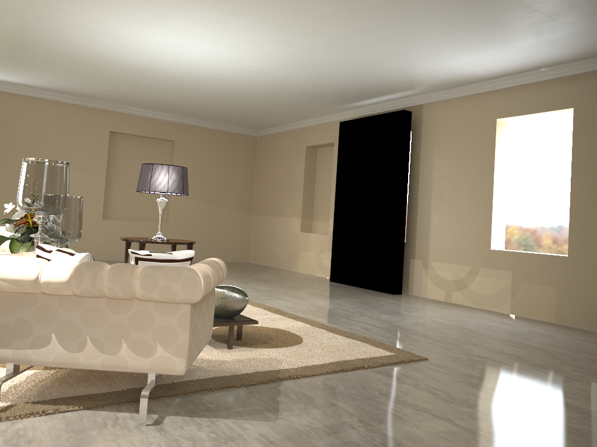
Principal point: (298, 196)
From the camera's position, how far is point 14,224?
321 cm

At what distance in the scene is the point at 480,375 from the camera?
2738 mm

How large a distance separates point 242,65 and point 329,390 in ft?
12.9

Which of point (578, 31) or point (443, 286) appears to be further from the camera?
point (443, 286)

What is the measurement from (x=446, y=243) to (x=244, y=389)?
3894 millimetres

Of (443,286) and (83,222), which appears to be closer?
(443,286)

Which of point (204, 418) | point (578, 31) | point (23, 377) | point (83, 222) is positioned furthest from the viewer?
point (83, 222)

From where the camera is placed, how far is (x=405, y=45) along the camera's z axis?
14.9 ft

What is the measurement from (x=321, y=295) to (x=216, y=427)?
12.0 ft

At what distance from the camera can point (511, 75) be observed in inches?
202

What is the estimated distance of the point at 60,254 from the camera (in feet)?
6.62

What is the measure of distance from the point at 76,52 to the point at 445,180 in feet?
13.8

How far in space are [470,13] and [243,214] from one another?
19.6 feet

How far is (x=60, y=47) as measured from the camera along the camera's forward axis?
17.2 ft

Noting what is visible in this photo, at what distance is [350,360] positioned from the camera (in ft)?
9.20

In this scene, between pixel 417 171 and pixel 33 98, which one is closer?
pixel 417 171

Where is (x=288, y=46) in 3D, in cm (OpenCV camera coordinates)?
(-9, -138, 476)

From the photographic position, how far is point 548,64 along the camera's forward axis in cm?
479

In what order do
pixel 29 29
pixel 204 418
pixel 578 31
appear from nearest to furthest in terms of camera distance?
pixel 204 418
pixel 578 31
pixel 29 29

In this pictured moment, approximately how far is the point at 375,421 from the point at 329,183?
593 cm

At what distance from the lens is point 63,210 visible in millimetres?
2819

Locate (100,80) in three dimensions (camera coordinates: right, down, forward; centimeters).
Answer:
(-249, -145, 649)

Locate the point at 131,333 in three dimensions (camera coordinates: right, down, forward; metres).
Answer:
(-0.61, 0.50, 1.89)
